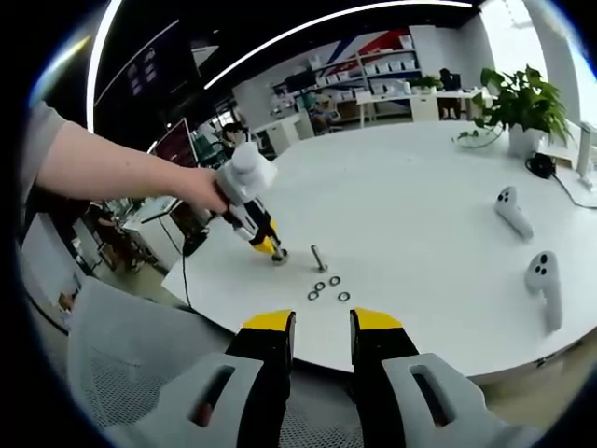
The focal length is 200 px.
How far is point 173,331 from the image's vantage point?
268mm

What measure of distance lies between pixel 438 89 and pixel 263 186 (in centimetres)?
368.6

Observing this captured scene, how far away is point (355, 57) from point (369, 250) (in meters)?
5.649

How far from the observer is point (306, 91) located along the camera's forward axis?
142.88 inches

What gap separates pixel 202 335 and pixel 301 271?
0.253m

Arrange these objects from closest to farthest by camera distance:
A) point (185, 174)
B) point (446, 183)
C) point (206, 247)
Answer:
point (185, 174)
point (446, 183)
point (206, 247)

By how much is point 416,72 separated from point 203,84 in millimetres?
5428

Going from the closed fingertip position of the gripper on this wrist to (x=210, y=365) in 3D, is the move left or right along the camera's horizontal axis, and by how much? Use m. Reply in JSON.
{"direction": "left", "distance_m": 0.050}

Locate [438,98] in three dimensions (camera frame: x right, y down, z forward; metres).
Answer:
(2.329, -2.346, 2.575)

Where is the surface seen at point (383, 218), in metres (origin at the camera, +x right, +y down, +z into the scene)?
(0.149, -0.012, 0.405)

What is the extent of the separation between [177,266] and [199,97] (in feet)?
17.318

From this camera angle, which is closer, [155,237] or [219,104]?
[155,237]

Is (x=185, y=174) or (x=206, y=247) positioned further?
(x=206, y=247)

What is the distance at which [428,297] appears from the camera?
24.0 cm

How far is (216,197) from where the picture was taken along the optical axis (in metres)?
0.269

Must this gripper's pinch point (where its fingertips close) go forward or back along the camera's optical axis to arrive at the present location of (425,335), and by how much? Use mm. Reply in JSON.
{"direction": "forward", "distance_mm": 71}

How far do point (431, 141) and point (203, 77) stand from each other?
554.3cm

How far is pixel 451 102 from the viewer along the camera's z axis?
253.2 centimetres

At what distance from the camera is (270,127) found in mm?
3388

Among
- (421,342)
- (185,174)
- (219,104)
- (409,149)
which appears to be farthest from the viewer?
(219,104)

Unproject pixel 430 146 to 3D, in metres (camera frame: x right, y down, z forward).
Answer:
(0.448, -0.301, 0.622)

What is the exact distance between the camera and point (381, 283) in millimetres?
290

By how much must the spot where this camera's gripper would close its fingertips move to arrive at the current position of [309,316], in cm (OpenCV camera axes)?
(-1.9, 8.9, 15.7)

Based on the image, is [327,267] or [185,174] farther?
[327,267]

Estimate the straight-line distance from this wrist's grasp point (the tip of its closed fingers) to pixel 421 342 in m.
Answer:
0.174

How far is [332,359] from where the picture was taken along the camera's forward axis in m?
0.219

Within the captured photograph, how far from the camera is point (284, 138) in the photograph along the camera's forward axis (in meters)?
3.438
